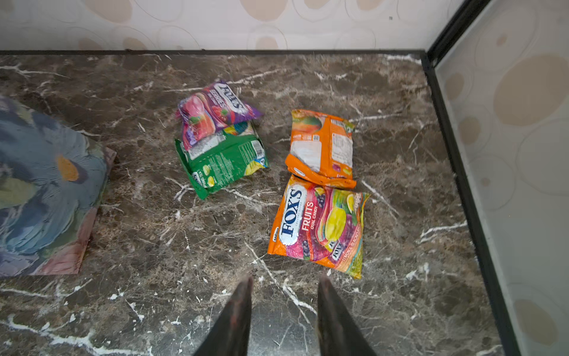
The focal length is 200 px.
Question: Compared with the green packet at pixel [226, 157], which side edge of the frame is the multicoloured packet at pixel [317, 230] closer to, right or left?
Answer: right

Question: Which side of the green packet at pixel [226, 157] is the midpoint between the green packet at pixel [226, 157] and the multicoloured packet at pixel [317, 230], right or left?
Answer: right

